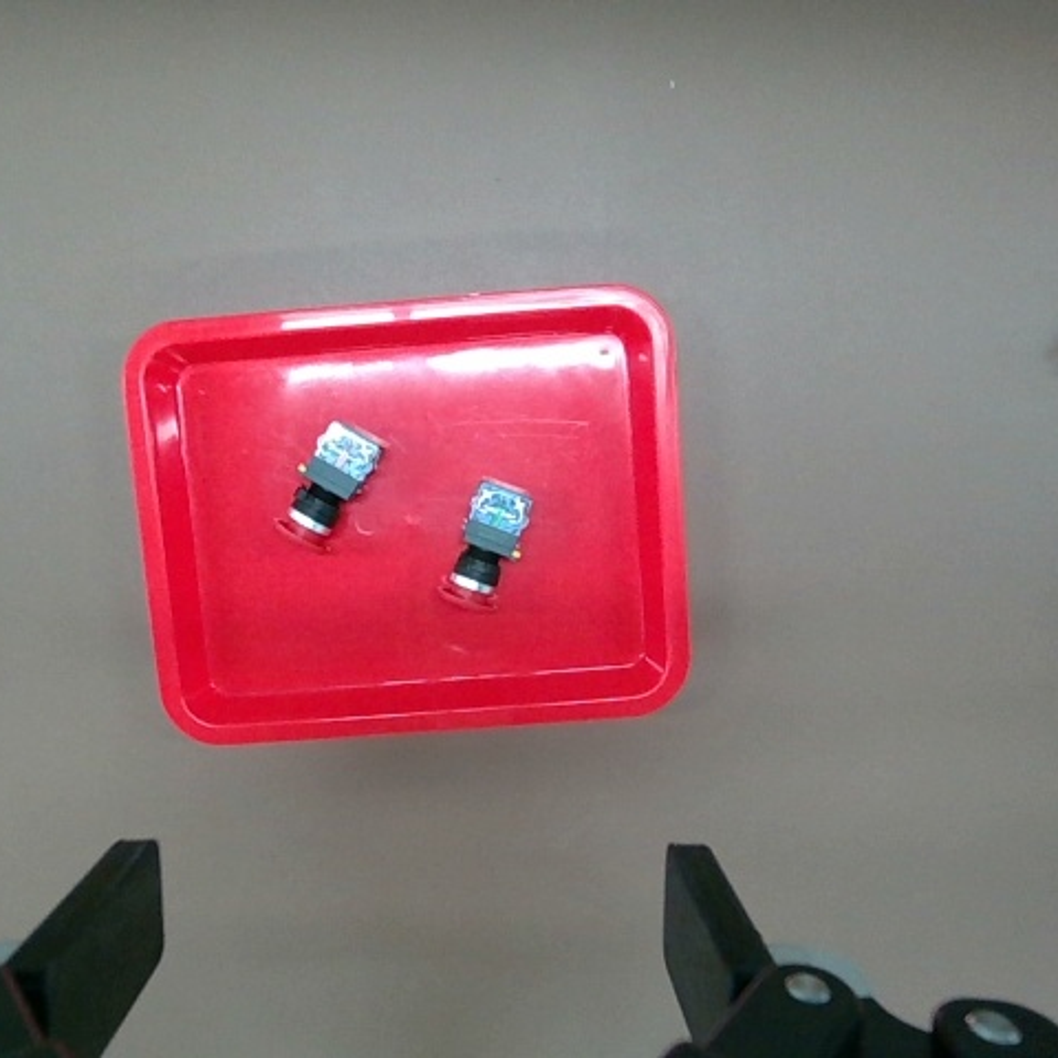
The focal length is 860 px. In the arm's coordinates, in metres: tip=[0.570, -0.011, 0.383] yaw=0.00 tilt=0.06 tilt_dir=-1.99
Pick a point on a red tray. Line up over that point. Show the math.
Red tray: pixel (538, 391)
Spot straight below the gripper: (467, 557)
Gap right in the picture ~ 0.046 m
Gap up in the picture ~ 0.101 m
Picture right, in the arm's axes = (cos(yaw), sin(yaw)) = (cos(0.00), sin(0.00)) = (1.000, 0.000)
Picture up, in the arm's axes = (-sin(yaw), cos(yaw)) = (0.000, 1.000)
Move = gap right * picture right + gap up * picture up = 0.046 * (1.000, 0.000) + 0.101 * (0.000, 1.000) = (0.046, 0.101) m
Target = tip + move = (0.570, -0.011) + (0.046, 0.101) = (0.616, 0.090) m
Length of the move = sqrt(0.046**2 + 0.101**2) = 0.111 m
Lined up already (within 0.02 m)? 0.111 >= 0.02, so no
